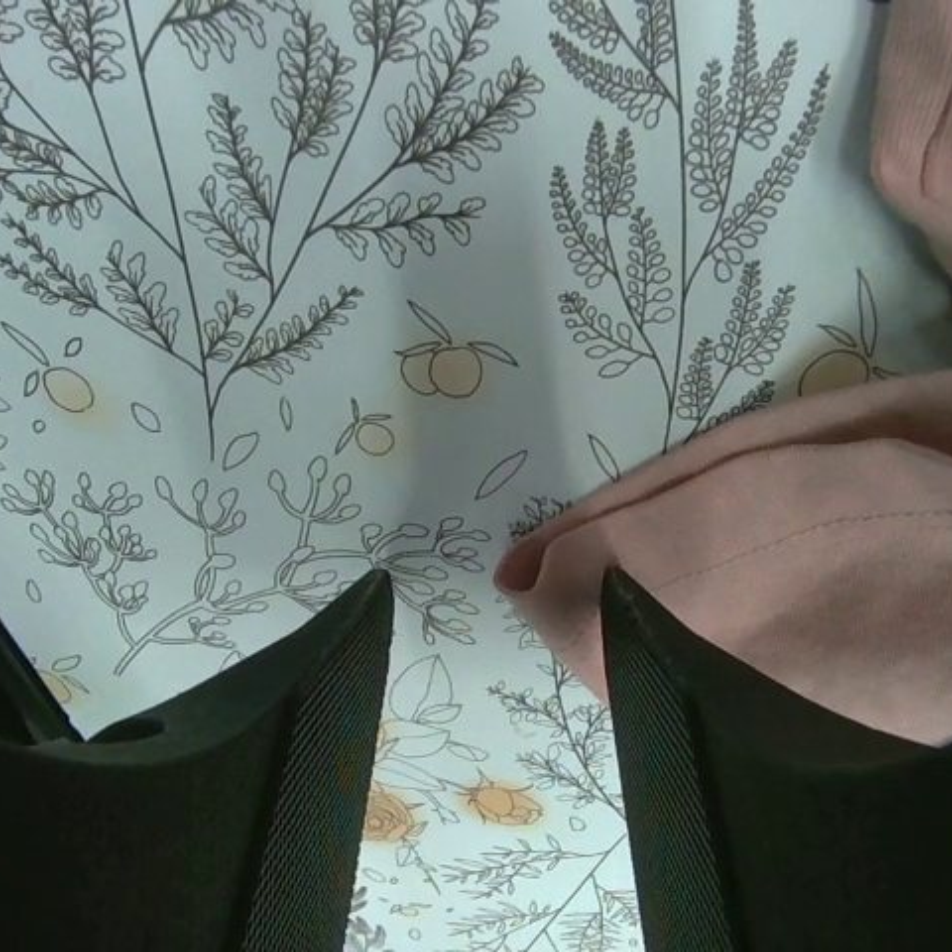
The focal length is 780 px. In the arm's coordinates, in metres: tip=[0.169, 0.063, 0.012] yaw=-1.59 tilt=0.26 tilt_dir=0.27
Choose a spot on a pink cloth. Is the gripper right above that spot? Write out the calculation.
Pink cloth: pixel (909, 546)
Going straight down, the gripper lands at: (495, 583)
Error right in the image ≈ 0.067 m
Error up in the image ≈ 0.023 m
Image right, in the arm's axes = (cos(yaw), sin(yaw)) = (cos(-1.59), sin(-1.59)) = (-0.019, -1.000)
Image up, in the arm's axes = (-sin(yaw), cos(yaw)) = (1.000, -0.019)
Move = error right * image right + error up * image up = 0.067 * (-0.019, -1.000) + 0.023 * (1.000, -0.019) = (0.022, -0.067) m
Goal = tip + move = (0.169, 0.063) + (0.022, -0.067) = (0.191, -0.004) m
Distance to move = sqrt(0.022^2 + (-0.067)^2) = 0.071 m
Lined up (within 0.02 m)? 0.071 >= 0.02, so no
